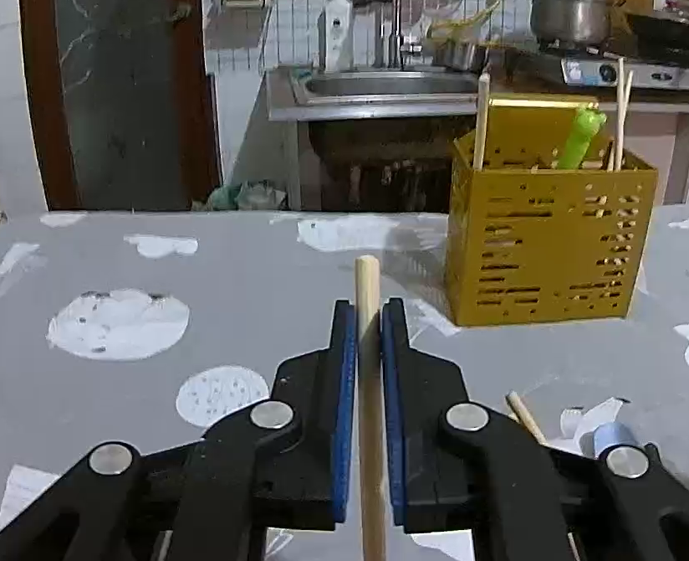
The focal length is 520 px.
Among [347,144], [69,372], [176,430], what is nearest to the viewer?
[176,430]

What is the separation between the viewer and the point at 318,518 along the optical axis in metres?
0.066

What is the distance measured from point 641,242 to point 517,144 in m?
0.130

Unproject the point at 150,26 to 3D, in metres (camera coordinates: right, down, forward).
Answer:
(-0.612, -0.757, 1.377)

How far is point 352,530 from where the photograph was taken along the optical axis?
0.244 meters

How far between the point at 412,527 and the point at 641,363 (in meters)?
0.343

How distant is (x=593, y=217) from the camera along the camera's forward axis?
1.133 ft

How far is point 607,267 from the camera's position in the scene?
14.44 inches

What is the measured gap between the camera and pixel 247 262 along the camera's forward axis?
0.476m

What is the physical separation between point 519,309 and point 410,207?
45.26 inches

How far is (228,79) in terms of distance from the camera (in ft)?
4.880

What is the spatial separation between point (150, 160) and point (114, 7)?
51.6cm

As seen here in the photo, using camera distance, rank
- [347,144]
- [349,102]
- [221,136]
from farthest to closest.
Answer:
[221,136]
[347,144]
[349,102]

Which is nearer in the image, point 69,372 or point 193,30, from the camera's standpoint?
point 69,372

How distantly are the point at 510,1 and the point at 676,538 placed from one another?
5.753 ft

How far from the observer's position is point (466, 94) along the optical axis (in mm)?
1187

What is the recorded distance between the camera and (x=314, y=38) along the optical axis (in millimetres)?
1455

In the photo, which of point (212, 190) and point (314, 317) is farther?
point (212, 190)

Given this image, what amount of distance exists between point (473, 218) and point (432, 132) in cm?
86.9

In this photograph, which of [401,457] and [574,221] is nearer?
[401,457]

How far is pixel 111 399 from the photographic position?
31.8 cm

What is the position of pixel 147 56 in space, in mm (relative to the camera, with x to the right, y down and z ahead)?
(-627, -674, 1423)

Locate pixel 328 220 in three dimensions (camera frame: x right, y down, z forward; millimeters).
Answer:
(-17, -62, 536)
